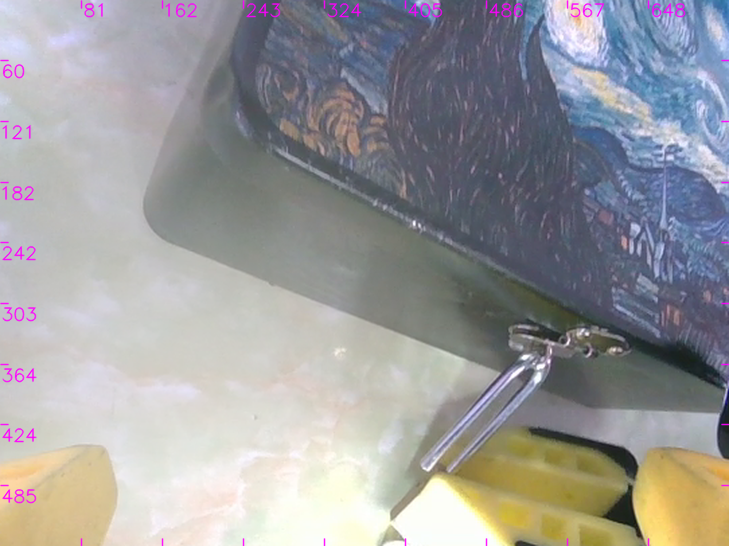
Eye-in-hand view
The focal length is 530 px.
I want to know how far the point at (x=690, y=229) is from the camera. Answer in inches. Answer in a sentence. The z-distance from the camera to the point at (x=690, y=229) is 6.9 inches.
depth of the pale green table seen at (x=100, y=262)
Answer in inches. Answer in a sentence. The camera is separated from the pale green table seen at (x=100, y=262) by 6.1 inches.
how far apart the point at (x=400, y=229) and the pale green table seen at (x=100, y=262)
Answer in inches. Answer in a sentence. The point at (x=400, y=229) and the pale green table seen at (x=100, y=262) sit about 3.7 inches from each other.
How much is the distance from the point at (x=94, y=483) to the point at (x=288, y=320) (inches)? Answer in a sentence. The straight-line distance between the point at (x=94, y=483) and the point at (x=288, y=320) is 3.9 inches.
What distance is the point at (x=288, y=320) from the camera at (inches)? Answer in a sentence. The depth of the point at (x=288, y=320) is 7.3 inches.
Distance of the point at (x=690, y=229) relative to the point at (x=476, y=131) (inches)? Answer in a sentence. distance from the point at (x=476, y=131) to the point at (x=690, y=229) is roughly 3.9 inches
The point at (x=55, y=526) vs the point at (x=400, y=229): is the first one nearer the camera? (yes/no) Yes
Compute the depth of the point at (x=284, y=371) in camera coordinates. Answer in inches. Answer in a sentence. The camera sees the point at (x=284, y=371) at a depth of 7.1 inches.
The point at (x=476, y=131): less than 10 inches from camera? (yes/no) Yes
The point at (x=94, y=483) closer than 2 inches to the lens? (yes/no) No
